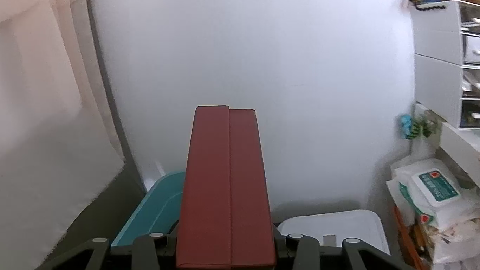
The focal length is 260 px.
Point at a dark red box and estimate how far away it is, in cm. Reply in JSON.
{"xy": [229, 191], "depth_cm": 10.4}
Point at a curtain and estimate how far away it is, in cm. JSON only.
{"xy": [20, 82], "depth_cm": 30.6}
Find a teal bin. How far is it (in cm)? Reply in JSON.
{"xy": [153, 205], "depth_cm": 47.1}
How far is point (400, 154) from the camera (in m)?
0.47
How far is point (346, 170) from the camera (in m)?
0.51
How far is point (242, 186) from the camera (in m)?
0.11
